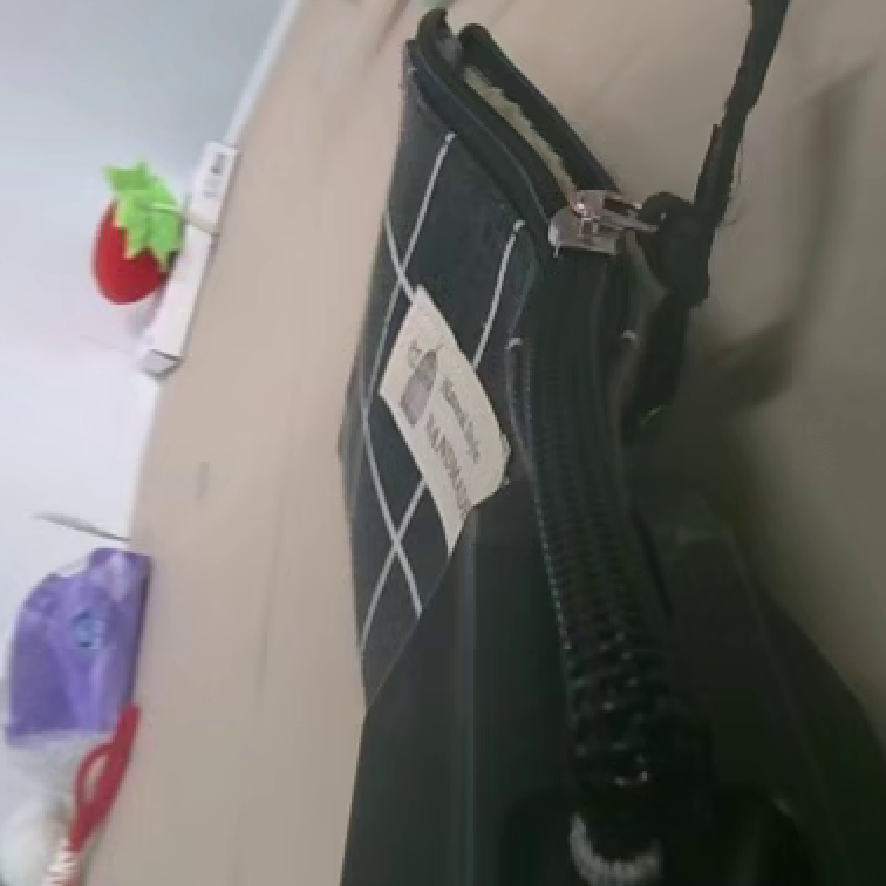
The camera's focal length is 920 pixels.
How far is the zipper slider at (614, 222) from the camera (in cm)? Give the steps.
True size ≈ 1.3 cm
Edge pixels: (549, 222), (650, 222)
Apparent size = 650 - 549 = 101 px
Depth = focal length · true size / apparent size = 920 · 1.3 / 101 = 11.8 cm
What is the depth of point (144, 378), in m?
0.763
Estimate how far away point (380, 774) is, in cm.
6.4
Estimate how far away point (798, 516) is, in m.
0.108
